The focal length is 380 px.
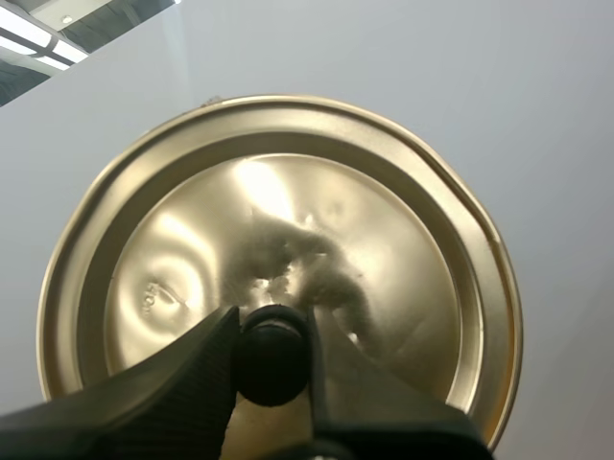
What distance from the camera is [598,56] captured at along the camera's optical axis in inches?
16.69

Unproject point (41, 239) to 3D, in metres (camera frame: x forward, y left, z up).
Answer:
(0.426, 0.314, -0.012)

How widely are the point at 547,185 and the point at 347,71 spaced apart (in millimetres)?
263

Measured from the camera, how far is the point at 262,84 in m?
0.431

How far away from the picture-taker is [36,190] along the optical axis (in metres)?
0.425

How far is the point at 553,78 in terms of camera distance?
42.3 centimetres

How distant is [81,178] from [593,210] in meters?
0.588

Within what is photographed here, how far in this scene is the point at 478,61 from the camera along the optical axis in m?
0.425

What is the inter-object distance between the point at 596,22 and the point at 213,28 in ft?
1.450

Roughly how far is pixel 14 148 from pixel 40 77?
0.331 feet

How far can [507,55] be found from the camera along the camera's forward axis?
1.394 ft

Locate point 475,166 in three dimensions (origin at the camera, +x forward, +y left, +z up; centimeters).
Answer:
(42.2, -18.4, 7.1)

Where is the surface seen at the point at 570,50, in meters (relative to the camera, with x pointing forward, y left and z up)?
(0.424, -0.295, 0.206)

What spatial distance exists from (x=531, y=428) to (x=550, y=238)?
0.248 metres

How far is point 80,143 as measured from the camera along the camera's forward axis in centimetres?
42.7

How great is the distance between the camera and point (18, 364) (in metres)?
0.428

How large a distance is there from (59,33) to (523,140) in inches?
22.81

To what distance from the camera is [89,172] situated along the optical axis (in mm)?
426
